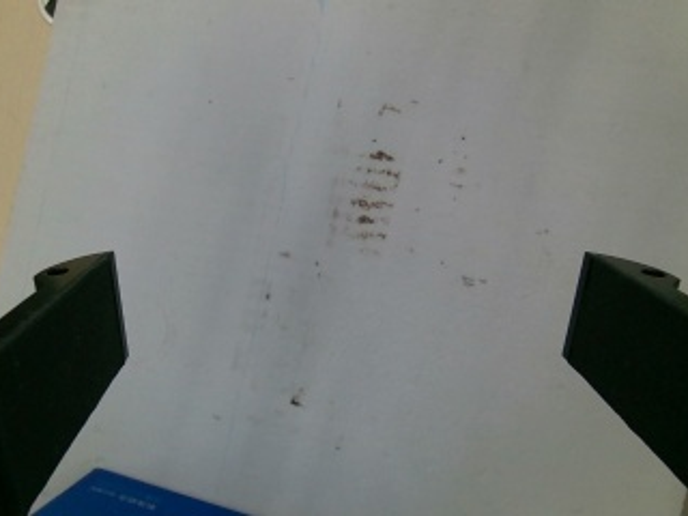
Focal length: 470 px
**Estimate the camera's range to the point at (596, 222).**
About 0.322 m.

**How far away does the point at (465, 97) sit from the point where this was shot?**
About 0.326 m.

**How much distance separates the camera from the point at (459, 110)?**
About 0.326 m.

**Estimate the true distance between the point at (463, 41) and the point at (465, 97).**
About 0.039 m.

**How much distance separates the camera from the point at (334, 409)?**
About 0.323 m.

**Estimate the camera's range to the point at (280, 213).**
About 0.327 m.

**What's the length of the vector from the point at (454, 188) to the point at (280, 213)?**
About 0.121 m.

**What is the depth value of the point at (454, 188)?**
About 0.325 m.

